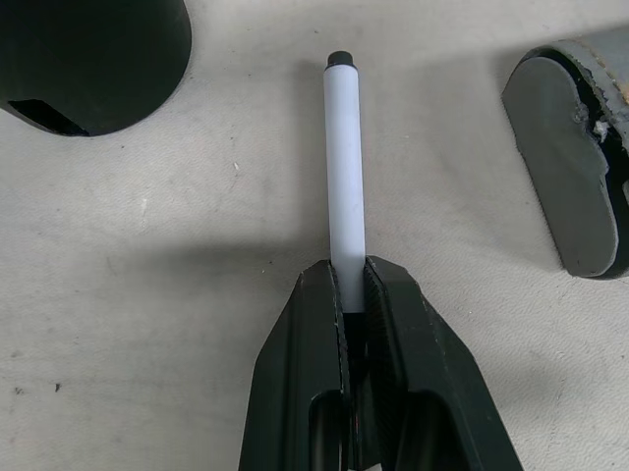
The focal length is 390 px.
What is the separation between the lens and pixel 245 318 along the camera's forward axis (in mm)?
104

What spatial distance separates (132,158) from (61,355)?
0.06 meters

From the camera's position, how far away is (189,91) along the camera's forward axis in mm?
121

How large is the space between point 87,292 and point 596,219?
132mm

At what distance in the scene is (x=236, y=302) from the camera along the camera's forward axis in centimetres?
10.5

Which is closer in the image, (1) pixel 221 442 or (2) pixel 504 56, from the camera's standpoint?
(1) pixel 221 442

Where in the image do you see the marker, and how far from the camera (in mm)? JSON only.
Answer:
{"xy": [344, 167], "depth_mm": 102}

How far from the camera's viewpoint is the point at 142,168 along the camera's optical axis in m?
0.12

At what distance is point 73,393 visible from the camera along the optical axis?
102mm

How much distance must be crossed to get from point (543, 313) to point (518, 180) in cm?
3.9

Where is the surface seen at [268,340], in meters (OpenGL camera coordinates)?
(-0.008, -0.018, -0.069)

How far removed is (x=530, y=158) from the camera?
0.11m

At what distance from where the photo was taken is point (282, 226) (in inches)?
4.28

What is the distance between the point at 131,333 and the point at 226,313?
2.7 centimetres

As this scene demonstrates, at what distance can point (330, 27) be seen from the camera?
0.12 meters

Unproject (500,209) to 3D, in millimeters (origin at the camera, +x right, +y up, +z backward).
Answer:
(53, 9, -110)

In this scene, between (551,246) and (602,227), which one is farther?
(551,246)

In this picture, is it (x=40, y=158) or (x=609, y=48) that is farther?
(x=40, y=158)
